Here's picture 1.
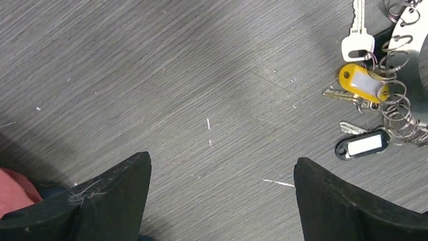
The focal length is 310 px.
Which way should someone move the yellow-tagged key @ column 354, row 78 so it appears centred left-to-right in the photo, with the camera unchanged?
left
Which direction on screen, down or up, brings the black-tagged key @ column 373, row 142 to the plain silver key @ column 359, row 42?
up
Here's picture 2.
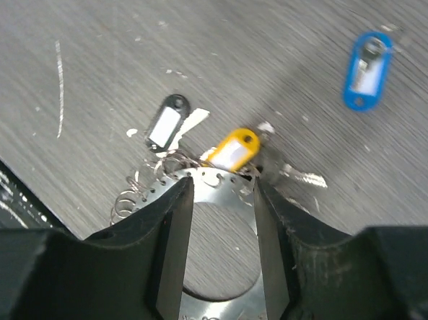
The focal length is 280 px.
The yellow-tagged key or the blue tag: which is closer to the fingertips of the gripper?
the yellow-tagged key
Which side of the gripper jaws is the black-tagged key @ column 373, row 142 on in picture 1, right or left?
right
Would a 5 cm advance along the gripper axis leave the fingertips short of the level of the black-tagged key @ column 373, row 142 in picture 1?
yes
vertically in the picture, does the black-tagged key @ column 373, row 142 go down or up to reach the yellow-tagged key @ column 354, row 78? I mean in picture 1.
up
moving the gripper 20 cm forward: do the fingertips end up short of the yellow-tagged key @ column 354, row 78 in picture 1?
no
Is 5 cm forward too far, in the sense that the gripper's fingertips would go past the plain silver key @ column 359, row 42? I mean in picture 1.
no
